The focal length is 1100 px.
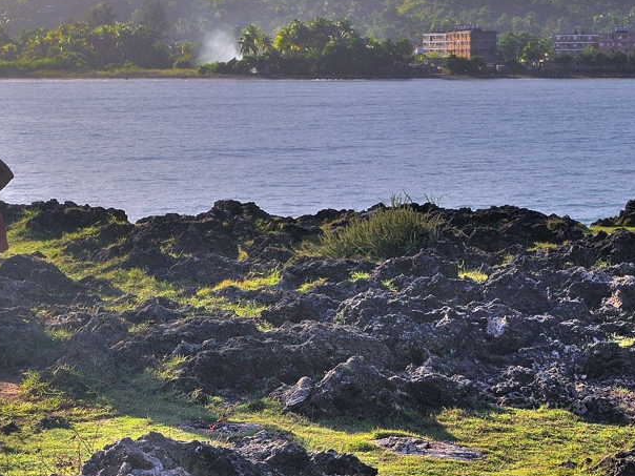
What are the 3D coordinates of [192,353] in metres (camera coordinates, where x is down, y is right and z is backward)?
(1.03, -1.10, -9.89)

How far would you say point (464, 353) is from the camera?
403 inches

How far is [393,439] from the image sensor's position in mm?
7990

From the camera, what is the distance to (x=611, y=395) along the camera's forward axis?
9196 millimetres

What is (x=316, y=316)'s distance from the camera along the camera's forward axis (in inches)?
456

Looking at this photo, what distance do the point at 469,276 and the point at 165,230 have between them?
261 inches

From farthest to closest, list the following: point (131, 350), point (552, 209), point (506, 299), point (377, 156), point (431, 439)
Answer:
point (377, 156)
point (552, 209)
point (506, 299)
point (131, 350)
point (431, 439)

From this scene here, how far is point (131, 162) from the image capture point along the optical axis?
5053 centimetres

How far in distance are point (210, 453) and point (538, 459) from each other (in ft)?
9.05

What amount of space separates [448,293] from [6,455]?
243 inches

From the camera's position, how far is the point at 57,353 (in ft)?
32.9

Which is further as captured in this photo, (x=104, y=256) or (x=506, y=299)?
(x=104, y=256)

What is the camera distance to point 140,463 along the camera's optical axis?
5342mm

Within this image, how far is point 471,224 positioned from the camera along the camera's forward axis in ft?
67.3

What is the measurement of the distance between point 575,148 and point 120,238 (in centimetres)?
4154

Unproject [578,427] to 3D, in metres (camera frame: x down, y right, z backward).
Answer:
(1.45, 2.00, -8.36)

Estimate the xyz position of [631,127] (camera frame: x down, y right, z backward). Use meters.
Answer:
(-7.18, 20.42, -70.68)

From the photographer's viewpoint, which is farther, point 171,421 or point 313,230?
point 313,230

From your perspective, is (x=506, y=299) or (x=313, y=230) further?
(x=313, y=230)

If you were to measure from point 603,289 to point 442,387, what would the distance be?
12.8 ft

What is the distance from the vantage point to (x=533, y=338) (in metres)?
10.6

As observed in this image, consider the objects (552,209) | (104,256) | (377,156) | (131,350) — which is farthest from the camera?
(377,156)

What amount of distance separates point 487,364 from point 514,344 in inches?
20.2
